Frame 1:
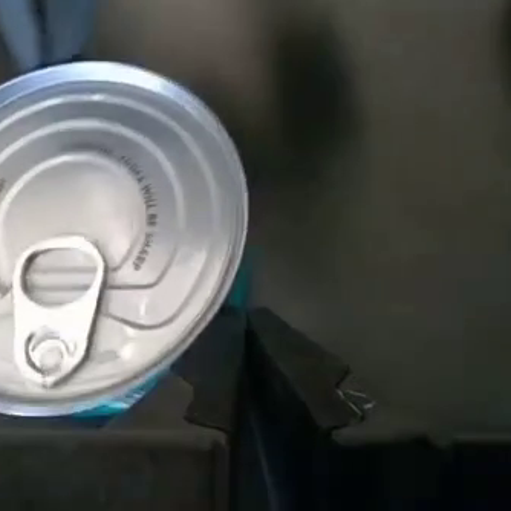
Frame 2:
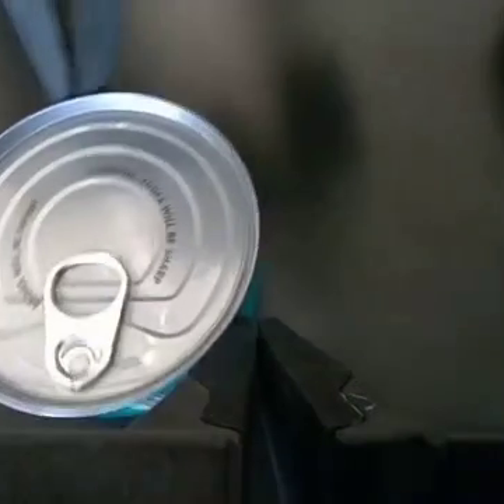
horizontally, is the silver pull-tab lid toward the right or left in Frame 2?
left
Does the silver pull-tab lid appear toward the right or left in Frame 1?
left
